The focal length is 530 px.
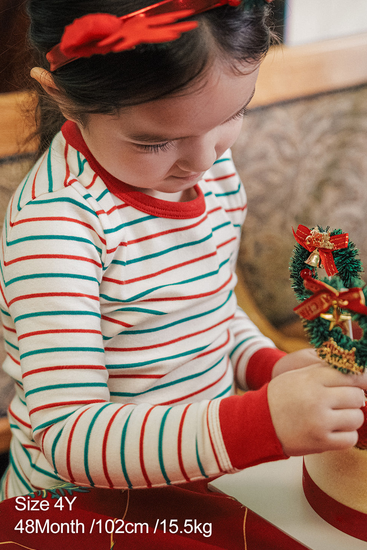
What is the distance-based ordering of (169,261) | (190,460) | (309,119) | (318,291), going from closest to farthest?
1. (318,291)
2. (190,460)
3. (169,261)
4. (309,119)

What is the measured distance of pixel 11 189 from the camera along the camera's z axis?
75 centimetres

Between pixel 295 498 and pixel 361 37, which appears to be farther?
pixel 361 37

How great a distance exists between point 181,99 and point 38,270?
206 millimetres

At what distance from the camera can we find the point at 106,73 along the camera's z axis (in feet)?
1.45

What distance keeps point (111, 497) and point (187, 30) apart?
0.43 metres

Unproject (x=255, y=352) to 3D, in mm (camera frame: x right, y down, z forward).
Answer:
(100, 108, 728)

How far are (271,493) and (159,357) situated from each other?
0.19 m

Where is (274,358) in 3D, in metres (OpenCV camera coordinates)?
(0.12, 0.11, 0.70)

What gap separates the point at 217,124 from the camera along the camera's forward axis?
48 centimetres

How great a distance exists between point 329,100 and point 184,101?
694 mm

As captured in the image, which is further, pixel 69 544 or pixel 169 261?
pixel 169 261

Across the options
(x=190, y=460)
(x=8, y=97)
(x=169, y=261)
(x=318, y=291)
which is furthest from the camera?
(x=8, y=97)

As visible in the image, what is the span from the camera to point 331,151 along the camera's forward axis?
1069 mm

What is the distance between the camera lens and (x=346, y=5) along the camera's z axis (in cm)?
128

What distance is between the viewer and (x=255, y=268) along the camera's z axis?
1017 millimetres

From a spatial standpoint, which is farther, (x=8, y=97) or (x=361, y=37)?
(x=361, y=37)

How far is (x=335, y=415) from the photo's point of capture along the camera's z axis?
41 cm

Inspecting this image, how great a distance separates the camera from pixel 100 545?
17.9 inches

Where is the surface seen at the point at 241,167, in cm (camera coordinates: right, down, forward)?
(10, -20, 95)

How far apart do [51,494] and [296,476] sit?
0.25 m

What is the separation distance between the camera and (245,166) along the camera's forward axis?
3.15 feet

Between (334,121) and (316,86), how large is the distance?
0.08m
